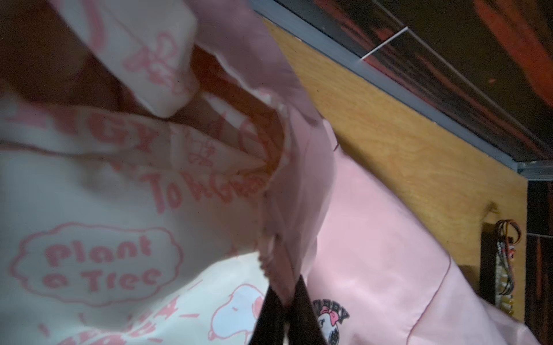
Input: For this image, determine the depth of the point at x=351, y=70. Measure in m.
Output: That's 0.226 meters.
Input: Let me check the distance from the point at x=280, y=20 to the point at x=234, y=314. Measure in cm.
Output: About 22.6 centimeters.
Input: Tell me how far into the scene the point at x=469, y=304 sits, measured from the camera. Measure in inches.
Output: It's 7.1 inches away.
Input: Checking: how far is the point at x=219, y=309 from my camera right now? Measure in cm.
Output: Roughly 11.7 centimeters.
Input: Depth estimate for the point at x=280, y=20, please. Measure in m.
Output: 0.180 meters, roughly.
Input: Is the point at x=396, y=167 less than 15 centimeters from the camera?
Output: no
